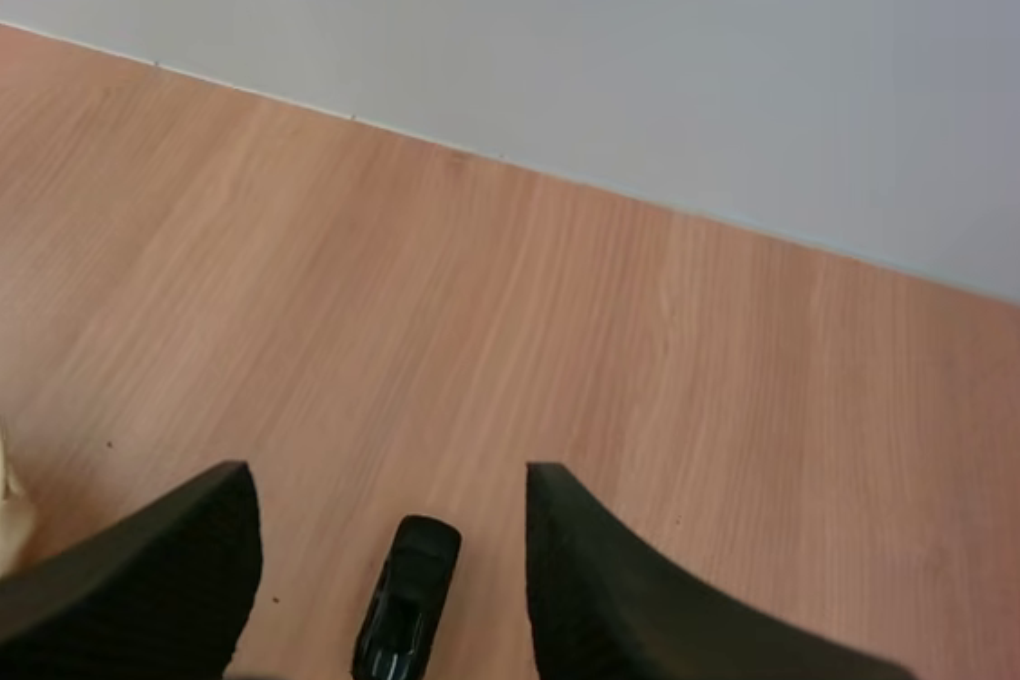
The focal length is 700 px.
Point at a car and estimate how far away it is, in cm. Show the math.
Pixel: (396, 637)
Edges: (373, 597), (440, 616)
Apparent size = √((440 - 373)² + (616 - 597)²) = 70 px
True size ≈ 2.7 cm
Depth = focal length × true size / apparent size = 700 × 2.7 / 70 = 27.0 cm
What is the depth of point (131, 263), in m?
0.368
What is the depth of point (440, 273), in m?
0.377
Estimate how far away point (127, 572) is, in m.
0.085
